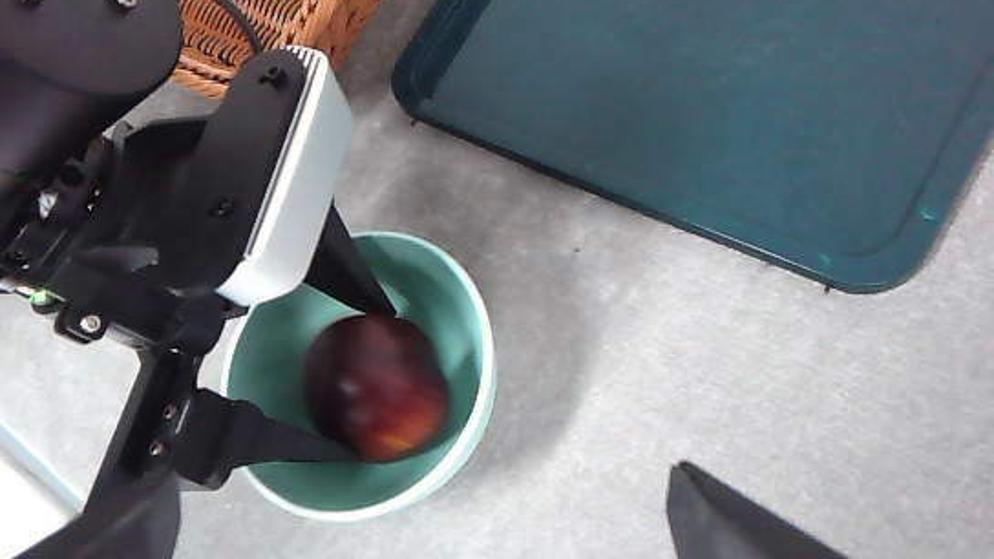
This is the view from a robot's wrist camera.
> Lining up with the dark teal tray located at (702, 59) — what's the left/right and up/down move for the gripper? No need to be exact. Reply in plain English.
Lining the jaws up with the dark teal tray requires a translation of 129 mm right and 35 mm up.
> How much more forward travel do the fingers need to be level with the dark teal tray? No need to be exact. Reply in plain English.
The forward offset of the dark teal tray from the gripper's fingertips along the gripper's axis is 293 mm.
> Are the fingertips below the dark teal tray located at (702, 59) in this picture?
Yes.
